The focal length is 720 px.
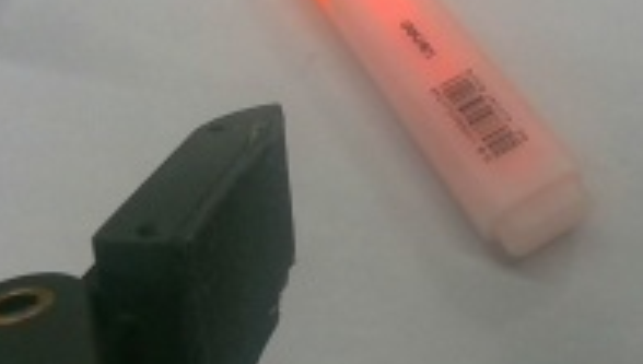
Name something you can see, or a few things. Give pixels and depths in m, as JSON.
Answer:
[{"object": "orange highlighter", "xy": [424, 67], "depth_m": 0.157}]

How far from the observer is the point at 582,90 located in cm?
16.5

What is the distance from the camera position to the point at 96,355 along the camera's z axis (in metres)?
0.07

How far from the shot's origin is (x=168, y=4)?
0.20 meters

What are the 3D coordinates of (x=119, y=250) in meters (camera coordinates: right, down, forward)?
(-0.019, 0.006, 0.073)

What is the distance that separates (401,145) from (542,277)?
1.79 inches

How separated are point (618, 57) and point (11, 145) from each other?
0.490 ft

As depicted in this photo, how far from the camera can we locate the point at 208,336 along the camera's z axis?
0.08 meters

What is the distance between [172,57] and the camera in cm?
19.3

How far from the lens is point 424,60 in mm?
158

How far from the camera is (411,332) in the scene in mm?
143

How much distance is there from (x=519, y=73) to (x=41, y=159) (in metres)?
0.12

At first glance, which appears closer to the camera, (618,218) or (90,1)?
(618,218)

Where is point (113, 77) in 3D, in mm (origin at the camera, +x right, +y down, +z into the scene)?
(-51, -27, 194)

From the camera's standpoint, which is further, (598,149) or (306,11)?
(306,11)

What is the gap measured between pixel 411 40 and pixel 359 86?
0.069 ft

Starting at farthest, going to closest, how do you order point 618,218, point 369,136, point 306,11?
point 306,11 > point 369,136 > point 618,218

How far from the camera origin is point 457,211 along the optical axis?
155 millimetres
